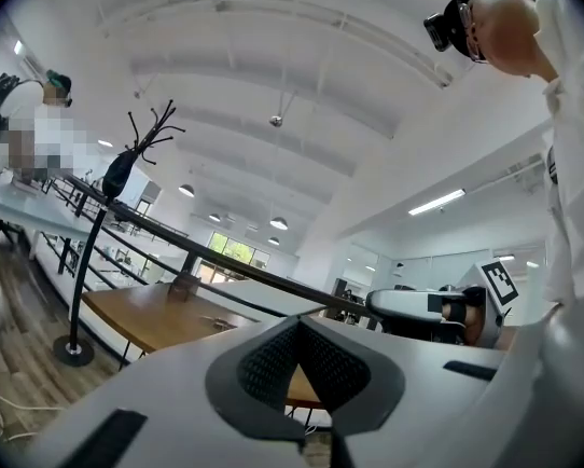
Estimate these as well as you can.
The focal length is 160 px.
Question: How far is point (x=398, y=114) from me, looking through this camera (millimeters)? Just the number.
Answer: 1925

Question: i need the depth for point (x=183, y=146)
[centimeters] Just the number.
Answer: 452.3

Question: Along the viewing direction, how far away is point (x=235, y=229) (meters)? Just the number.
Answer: 6.882

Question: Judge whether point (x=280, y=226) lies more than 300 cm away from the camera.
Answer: Yes.

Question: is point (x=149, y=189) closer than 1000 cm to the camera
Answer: Yes.

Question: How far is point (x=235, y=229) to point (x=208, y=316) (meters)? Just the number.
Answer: 6.535

